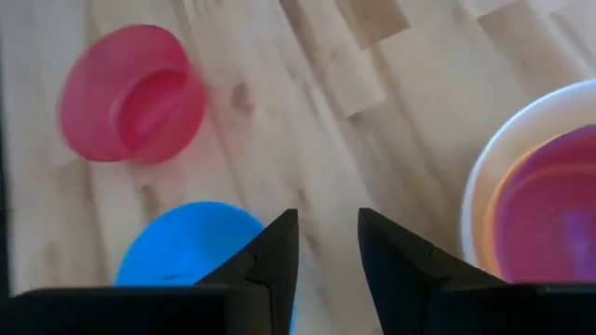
Taking pixel (576, 87) as the reference, the blue bowl located at (187, 251) is farther away by 2.9 in.
Of the pair pixel (305, 104) and the purple bowl located at (559, 209), the one farther out is pixel (305, 104).
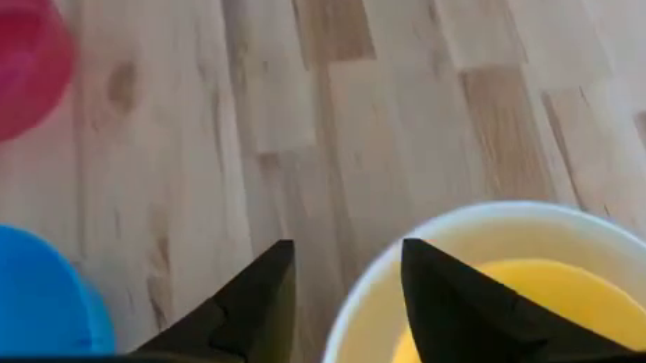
Of the pair pixel (422, 31) and pixel (96, 328), the one farther out is pixel (422, 31).
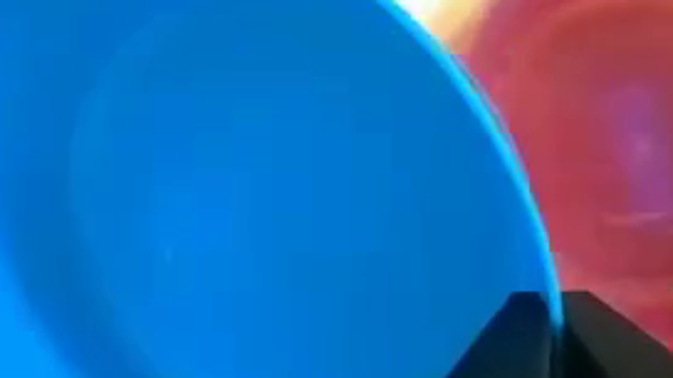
Of the pair pixel (513, 319) and the blue bowl located at (149, 208), the one farther out is the blue bowl located at (149, 208).
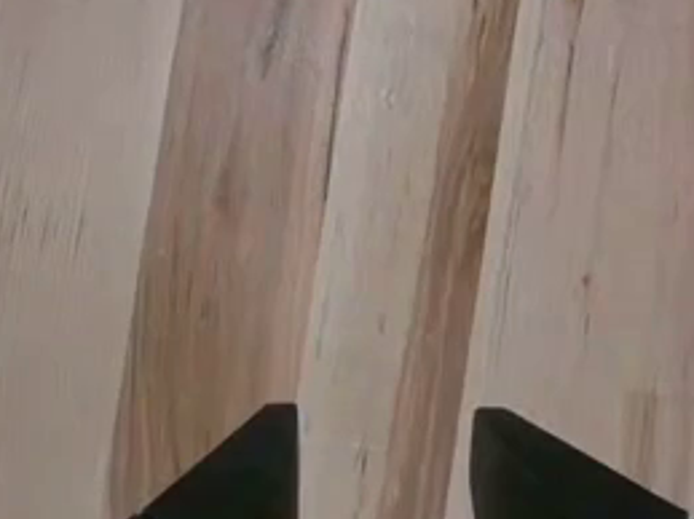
Of the pair pixel (108, 357) and pixel (681, 183), the one farther out is pixel (681, 183).
